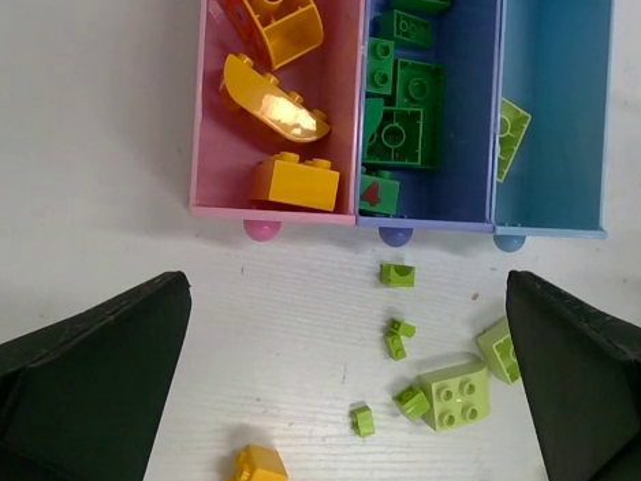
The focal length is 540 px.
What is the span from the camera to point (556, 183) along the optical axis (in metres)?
0.322

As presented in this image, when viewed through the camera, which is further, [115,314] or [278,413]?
[278,413]

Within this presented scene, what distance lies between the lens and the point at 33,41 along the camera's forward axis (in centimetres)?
27.9

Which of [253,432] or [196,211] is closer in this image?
[196,211]

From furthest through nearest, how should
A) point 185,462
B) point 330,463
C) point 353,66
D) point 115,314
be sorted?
point 330,463
point 185,462
point 353,66
point 115,314

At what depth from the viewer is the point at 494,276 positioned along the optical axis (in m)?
0.354

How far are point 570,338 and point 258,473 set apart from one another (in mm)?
229

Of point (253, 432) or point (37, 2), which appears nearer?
point (37, 2)

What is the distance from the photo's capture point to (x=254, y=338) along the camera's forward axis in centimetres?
31.5

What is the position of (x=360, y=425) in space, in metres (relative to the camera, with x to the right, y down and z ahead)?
(0.025, 0.113, 0.327)

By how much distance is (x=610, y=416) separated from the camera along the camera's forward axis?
3.36 inches

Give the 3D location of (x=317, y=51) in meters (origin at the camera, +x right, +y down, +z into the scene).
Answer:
(-0.001, -0.109, 0.305)

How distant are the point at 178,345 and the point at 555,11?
0.313m

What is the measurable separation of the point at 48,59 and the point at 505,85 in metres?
0.269

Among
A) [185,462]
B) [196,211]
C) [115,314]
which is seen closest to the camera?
[115,314]

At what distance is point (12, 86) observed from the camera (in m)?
0.278

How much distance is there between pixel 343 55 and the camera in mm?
267

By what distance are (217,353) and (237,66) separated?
0.157 meters

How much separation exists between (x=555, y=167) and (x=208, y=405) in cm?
25.3

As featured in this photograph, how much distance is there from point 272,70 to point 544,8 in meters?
0.192

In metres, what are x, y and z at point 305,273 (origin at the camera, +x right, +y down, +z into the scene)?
(-0.008, 0.020, 0.321)

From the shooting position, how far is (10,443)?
82 mm

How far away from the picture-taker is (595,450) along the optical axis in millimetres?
91
